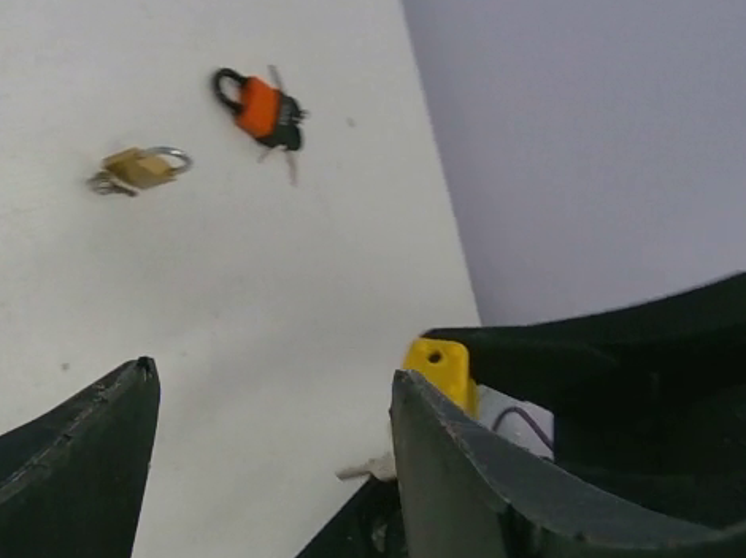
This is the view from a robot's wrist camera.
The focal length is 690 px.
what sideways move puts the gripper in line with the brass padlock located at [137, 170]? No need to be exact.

Maybe 4 inches to the left.

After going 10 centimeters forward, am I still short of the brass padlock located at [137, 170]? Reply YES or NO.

YES

